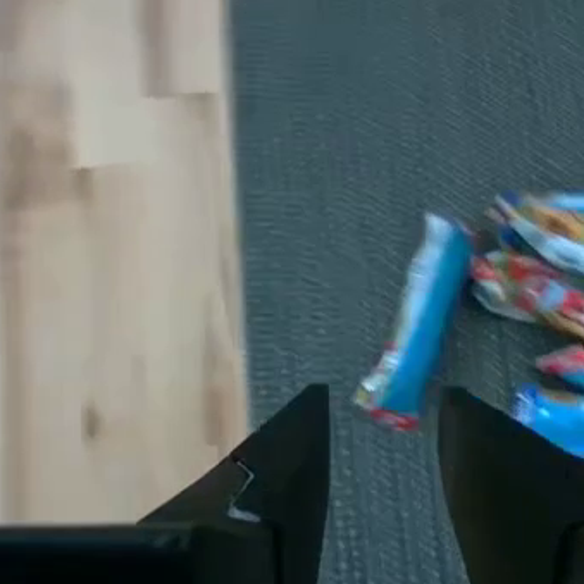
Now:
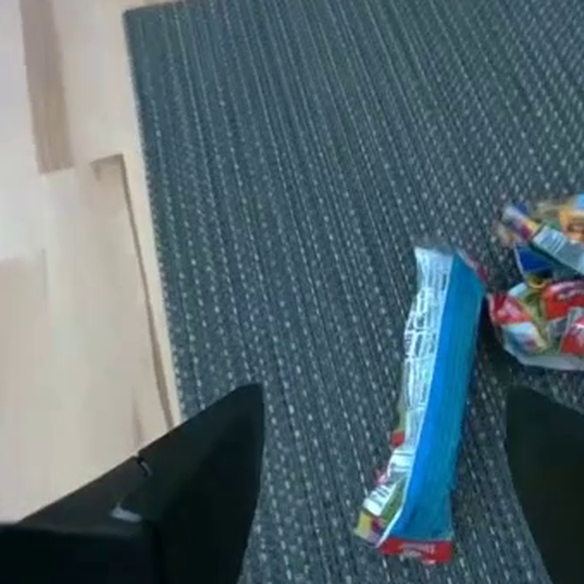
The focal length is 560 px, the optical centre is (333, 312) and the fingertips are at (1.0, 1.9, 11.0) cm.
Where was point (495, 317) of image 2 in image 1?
[473, 273]
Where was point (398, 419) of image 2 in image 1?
[394, 332]
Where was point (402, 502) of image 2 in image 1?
[388, 386]
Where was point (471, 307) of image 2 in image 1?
[458, 262]
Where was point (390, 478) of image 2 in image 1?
[382, 369]
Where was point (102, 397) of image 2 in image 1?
[185, 286]
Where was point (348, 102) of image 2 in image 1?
[392, 77]
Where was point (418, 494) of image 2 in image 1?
[400, 383]
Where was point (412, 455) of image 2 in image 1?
[399, 358]
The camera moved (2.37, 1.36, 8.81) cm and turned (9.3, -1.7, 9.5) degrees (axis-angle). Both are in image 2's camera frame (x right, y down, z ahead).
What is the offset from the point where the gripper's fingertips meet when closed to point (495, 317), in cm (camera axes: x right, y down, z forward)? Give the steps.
Match in image 1: (473, 273)
Lens distortion: small
Corrected for the turn = (473, 273) rotated by (-9.3, 1.7, -9.5) degrees = (490, 340)
Shift in y = 340 - 317 = 23 px
Pixels from centre = 340 - 312 = 28 px
Depth = (focal length * move down - pixels from centre * move ahead) / shift = (560 * 1.36 - 28 * 8.81) / 23 = (761.6 - 246.68) / 23 = 514.92 / 23 = 22.4 cm
Right of the camera = (x - centre x) * depth / focal length = (495 - 333) * 22.4 / 560 = 6.5 cm
Down from the camera = (y - centre y) * depth / focal length = (317 - 312) * 22.4 / 560 = 0.2 cm
From the fingertips = (right, down, depth) - fingertips = (6.5, 0.2, 22.4) - (1.0, 1.9, 11.0) = (5.5, -1.7, 11.4) cm
Between the fingers? no
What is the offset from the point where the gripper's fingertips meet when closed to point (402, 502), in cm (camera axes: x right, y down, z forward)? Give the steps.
Match in image 1: (388, 386)
Lens distortion: small
Corrected for the turn = (388, 386) rotated by (-9.3, 1.7, -9.5) degrees = (427, 469)
Shift in y = 469 - 502 = -33 px
Pixels from centre = 469 - 312 = 157 px
Depth = (focal length * move down - pixels from centre * move ahead) / shift = (560 * 1.36 - 157 * 8.81) / (-33) = (761.6 - 1383.17) / (-33) = -621.57 / (-33) = 18.8 cm
Right of the camera = (x - centre x) * depth / focal length = (402 - 333) * 18.8 / 560 = 2.3 cm
Down from the camera = (y - centre y) * depth / focal length = (502 - 312) * 18.8 / 560 = 6.4 cm
From the fingertips = (right, down, depth) - fingertips = (2.3, 6.4, 18.8) - (1.0, 1.9, 11.0) = (1.3, 4.5, 7.8) cm
Between the fingers? no
